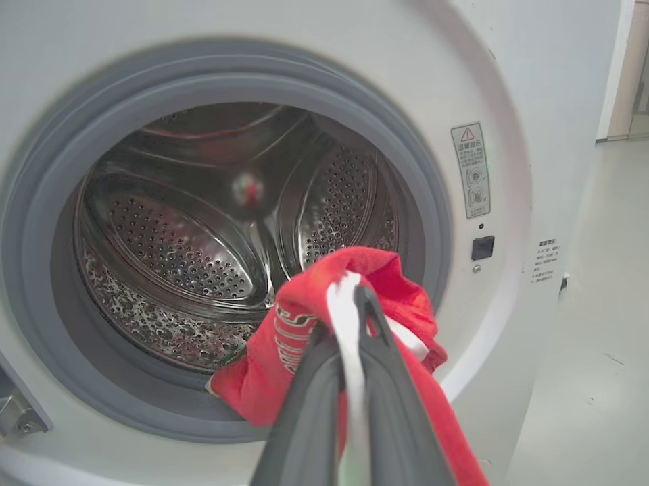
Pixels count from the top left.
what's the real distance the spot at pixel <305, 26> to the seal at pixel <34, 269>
21 centimeters
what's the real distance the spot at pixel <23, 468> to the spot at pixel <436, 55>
40 centimeters
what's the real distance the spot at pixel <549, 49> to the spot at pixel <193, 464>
43 centimeters
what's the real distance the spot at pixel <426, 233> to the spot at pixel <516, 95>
11 centimeters
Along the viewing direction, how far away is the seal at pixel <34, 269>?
20 centimeters
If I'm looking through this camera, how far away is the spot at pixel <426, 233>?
25 centimeters
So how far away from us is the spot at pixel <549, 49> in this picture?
21 centimeters
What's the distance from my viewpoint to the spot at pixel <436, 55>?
20 centimeters
